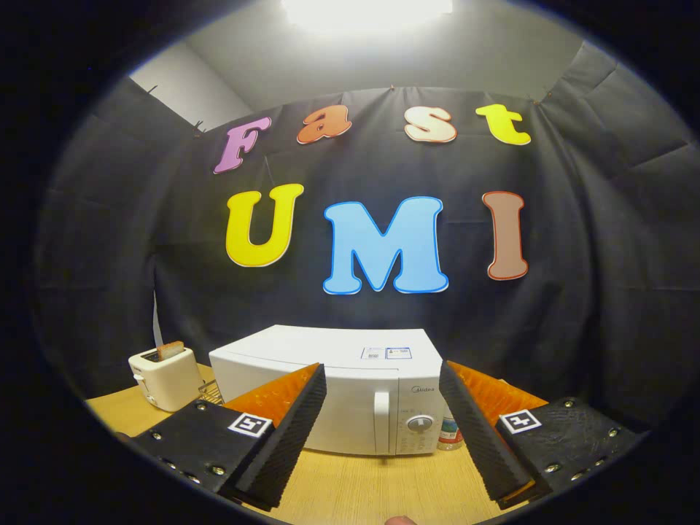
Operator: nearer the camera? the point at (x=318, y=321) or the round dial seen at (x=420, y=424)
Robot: The round dial seen at (x=420, y=424)
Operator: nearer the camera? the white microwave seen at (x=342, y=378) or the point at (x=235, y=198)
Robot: The white microwave seen at (x=342, y=378)
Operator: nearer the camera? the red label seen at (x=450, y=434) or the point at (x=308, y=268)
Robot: The red label seen at (x=450, y=434)
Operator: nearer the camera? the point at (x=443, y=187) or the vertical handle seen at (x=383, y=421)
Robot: The vertical handle seen at (x=383, y=421)
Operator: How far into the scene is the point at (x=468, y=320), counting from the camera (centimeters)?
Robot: 56.3 cm
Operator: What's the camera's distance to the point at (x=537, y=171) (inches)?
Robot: 22.0 in
